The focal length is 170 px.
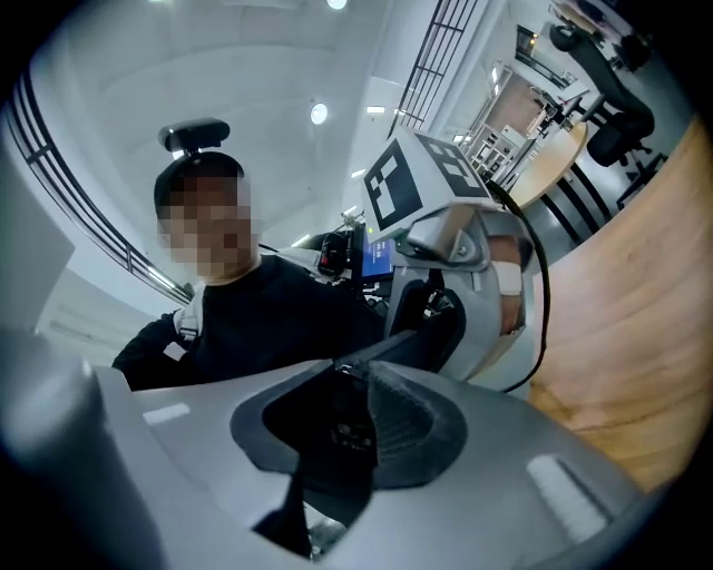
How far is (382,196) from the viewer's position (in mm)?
125

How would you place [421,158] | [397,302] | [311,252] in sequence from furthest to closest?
[311,252] > [397,302] > [421,158]

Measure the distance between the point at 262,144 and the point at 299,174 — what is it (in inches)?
47.20

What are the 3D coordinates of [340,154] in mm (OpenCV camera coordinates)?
(-295, -3271, 3784)

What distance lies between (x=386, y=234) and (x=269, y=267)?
0.737 ft

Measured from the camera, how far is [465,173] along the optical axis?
10.1 cm

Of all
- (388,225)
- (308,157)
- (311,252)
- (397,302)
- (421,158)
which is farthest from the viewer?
(308,157)

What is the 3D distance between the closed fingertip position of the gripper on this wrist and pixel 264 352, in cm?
12.2

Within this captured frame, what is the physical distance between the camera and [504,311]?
0.311 ft

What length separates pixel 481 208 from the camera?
0.100 metres

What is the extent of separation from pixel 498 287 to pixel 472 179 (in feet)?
0.271

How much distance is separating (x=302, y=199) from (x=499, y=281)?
16.531ft

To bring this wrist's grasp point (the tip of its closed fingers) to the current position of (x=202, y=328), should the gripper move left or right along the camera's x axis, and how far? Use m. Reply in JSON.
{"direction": "left", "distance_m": 0.202}

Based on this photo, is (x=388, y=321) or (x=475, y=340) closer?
(x=475, y=340)

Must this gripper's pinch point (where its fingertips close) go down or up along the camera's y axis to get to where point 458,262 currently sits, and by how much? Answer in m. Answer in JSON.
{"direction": "up", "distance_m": 0.066}

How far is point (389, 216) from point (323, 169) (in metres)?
4.846

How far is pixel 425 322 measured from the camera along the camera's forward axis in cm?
15.5

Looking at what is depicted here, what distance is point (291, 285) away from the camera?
0.835ft

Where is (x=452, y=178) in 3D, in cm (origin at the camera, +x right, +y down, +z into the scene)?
(6.8, -6.9, 9.5)

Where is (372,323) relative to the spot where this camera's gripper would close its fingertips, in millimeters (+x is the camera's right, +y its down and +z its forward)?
(36, 6, 121)

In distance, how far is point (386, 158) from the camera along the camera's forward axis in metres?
0.114

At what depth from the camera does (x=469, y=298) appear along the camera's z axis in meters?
0.106

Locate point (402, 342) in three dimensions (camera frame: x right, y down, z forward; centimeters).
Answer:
(4.1, 5.0, 12.9)

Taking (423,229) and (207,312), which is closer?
(423,229)

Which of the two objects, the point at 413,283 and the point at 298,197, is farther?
the point at 298,197

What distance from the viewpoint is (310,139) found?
308.0 centimetres

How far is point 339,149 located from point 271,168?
5.778 feet
